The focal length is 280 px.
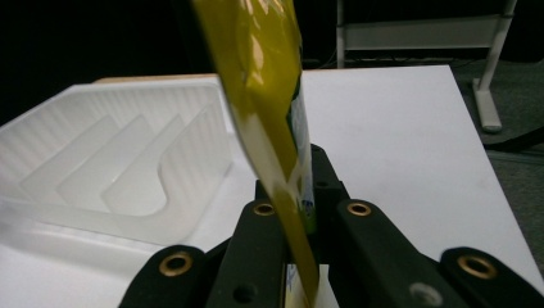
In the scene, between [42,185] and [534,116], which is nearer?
[42,185]

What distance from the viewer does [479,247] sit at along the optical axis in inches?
7.91

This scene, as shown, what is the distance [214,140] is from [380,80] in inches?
10.99

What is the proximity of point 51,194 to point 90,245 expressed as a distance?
67 mm

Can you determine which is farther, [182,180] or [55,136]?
[55,136]

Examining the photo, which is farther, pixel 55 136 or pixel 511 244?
pixel 55 136

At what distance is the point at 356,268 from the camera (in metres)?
0.061

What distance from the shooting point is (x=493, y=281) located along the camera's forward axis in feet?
0.169

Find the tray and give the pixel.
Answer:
(116, 167)

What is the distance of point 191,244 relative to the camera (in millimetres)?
247

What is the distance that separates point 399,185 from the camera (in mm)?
258

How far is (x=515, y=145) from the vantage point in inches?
44.03

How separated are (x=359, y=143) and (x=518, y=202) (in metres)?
1.022

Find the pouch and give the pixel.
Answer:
(270, 96)

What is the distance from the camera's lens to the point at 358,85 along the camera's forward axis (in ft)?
1.375

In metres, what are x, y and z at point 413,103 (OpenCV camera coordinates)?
(0.182, -0.065, 0.356)

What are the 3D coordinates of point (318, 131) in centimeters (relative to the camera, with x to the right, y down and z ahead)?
(5.8, -2.7, 34.5)

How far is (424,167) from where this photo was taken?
269mm

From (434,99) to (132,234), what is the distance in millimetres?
376
